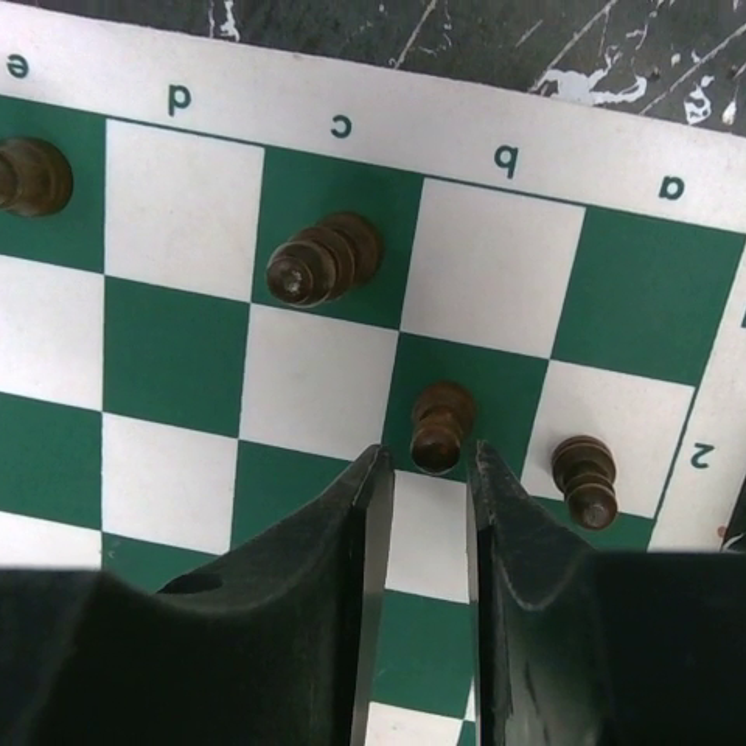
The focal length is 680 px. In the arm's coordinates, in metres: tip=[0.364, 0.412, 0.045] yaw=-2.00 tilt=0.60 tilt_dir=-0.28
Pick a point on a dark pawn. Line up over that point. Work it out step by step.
Dark pawn: pixel (442, 428)
Spot straight below the gripper: (425, 459)
Gap right in the picture ≈ 0.004 m
Gap up in the picture ≈ 0.007 m
Picture right, in the arm's axes = (cos(yaw), sin(yaw)) = (cos(-2.00), sin(-2.00)) = (-0.416, -0.909)
Picture up, in the arm's axes = (-sin(yaw), cos(yaw)) = (0.909, -0.416)
Move = gap right × picture right + gap up × picture up = 0.004 × (-0.416, -0.909) + 0.007 × (0.909, -0.416) = (0.005, -0.007) m
Target = tip + move = (0.364, 0.412) + (0.005, -0.007) = (0.369, 0.405) m
Length of the move = √(0.005² + (-0.007)²) = 0.009 m
Lined up to begin with (within 0.02 m)? 0.009 < 0.02, so yes
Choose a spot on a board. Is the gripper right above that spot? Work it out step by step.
Board: pixel (174, 404)
Spot straight below the gripper: (425, 459)
Gap right in the picture ≈ -0.068 m
Gap up in the picture ≈ 0.004 m
Picture right, in the arm's axes = (cos(yaw), sin(yaw)) = (cos(-2.00), sin(-2.00)) = (-0.416, -0.909)
Picture up, in the arm's axes = (-sin(yaw), cos(yaw)) = (0.909, -0.416)
Move = gap right × picture right + gap up × picture up = -0.068 × (-0.416, -0.909) + 0.004 × (0.909, -0.416) = (0.032, 0.060) m
Target = tip + move = (0.364, 0.412) + (0.032, 0.060) = (0.396, 0.472) m
Length of the move = √(0.032² + 0.060²) = 0.068 m
Lined up (within 0.02 m)? 0.068 ≥ 0.02, so no
